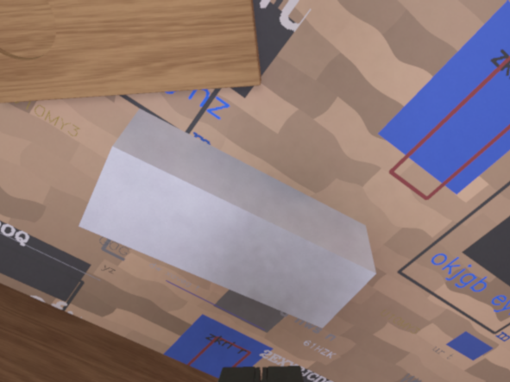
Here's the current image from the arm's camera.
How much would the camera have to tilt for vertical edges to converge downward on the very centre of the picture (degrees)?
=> 33
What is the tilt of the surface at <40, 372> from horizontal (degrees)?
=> 90
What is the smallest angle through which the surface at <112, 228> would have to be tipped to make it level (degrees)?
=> 0
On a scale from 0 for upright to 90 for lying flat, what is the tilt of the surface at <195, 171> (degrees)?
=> 0
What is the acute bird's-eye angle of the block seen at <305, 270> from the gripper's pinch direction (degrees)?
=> 33
